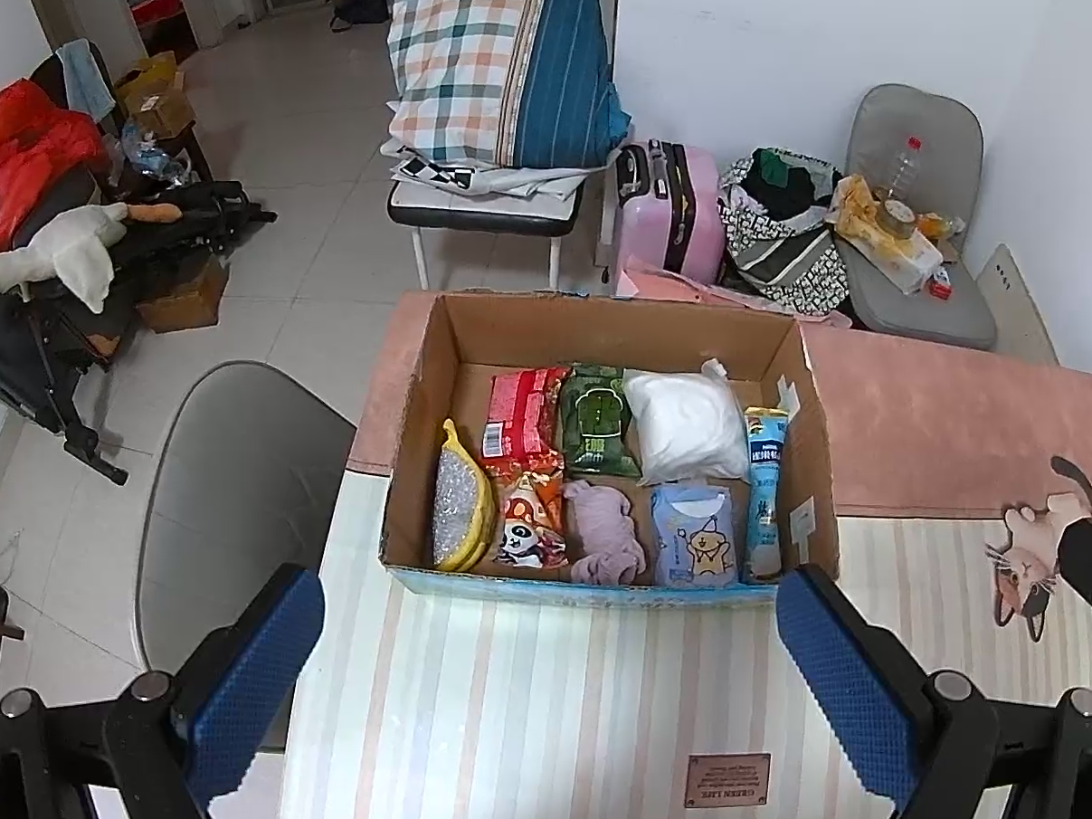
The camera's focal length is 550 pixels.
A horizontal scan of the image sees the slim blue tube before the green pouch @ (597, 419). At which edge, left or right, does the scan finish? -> Left.
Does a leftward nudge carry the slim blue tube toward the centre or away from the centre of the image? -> Toward the centre.
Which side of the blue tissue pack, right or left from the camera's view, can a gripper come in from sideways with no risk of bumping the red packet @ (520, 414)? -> Right.
